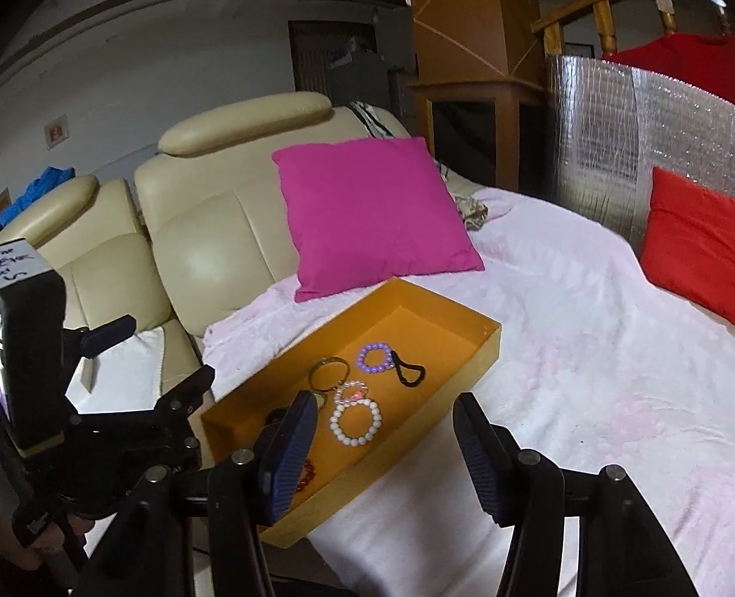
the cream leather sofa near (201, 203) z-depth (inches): 25.1
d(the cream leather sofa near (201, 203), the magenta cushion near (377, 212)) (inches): 16.6
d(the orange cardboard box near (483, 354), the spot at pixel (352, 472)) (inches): 7.8
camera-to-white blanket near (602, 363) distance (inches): 13.6
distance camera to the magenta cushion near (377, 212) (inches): 23.3
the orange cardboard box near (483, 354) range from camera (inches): 13.3
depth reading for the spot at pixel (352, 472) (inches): 10.0
